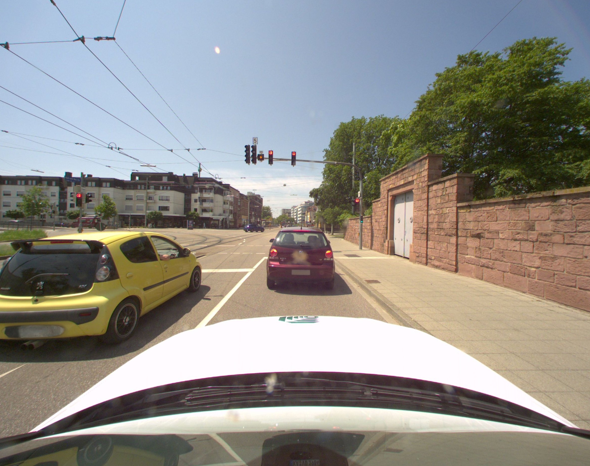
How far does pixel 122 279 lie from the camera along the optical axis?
3.28 m

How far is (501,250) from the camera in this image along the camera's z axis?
18.0 ft

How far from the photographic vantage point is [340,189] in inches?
950

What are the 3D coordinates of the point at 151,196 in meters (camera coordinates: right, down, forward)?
(-38.51, -9.83, 65.12)

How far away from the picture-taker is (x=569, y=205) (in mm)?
4076

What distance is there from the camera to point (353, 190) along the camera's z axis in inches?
937

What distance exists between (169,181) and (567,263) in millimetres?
77283

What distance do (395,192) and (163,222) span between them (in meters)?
67.5

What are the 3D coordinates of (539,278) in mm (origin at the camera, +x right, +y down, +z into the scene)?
(4631, 838, 4636)

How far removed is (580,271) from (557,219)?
2.97 ft

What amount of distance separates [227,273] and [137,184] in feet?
233

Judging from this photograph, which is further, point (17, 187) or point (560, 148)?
point (17, 187)

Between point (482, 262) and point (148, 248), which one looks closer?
point (148, 248)

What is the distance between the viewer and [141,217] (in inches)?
2529

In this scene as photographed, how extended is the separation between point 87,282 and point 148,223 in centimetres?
7352

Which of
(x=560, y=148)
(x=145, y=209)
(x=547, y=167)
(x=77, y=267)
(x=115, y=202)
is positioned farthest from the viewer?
(x=115, y=202)

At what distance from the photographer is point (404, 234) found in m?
10.8

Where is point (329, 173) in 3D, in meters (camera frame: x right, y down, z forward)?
(3.45, -5.97, 24.50)

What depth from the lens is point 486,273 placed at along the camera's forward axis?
592cm

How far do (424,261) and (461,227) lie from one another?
2.06 meters

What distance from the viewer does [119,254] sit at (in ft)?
11.0

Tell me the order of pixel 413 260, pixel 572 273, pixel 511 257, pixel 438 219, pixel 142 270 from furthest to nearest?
pixel 413 260 → pixel 438 219 → pixel 511 257 → pixel 572 273 → pixel 142 270
